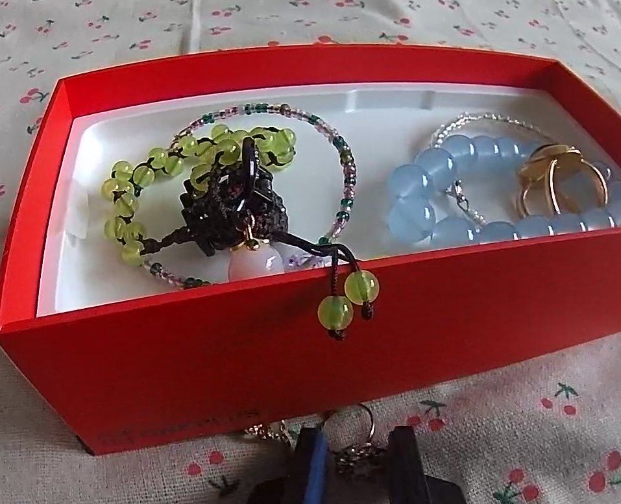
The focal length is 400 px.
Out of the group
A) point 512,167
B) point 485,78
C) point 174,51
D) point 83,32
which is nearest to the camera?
point 512,167

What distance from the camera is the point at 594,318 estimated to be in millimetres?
123

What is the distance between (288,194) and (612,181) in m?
0.10

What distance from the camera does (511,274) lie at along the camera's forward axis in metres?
0.09

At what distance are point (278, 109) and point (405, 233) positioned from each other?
53 mm

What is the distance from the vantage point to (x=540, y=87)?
167mm

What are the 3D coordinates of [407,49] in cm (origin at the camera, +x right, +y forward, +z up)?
(3.1, 14.9, 6.9)

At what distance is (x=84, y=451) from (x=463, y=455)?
0.10 m

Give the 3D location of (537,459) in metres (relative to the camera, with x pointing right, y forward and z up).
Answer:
(0.061, 0.110, -0.056)

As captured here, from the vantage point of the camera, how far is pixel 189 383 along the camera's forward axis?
0.09 meters

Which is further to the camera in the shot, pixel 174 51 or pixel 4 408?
pixel 174 51

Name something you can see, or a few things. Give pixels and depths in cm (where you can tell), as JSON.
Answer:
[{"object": "red box", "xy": [427, 329], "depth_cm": 10.0}, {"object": "green bead bracelet", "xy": [144, 176]}, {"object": "gold ring", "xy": [358, 455]}, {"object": "blue bead bracelet", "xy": [427, 193]}]

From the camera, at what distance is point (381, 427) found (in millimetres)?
119

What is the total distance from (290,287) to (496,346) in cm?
6.7

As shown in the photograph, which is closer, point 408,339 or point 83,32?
point 408,339

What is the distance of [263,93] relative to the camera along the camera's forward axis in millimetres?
147

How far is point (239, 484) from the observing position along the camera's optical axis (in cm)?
10.6

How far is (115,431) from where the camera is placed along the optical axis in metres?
0.10
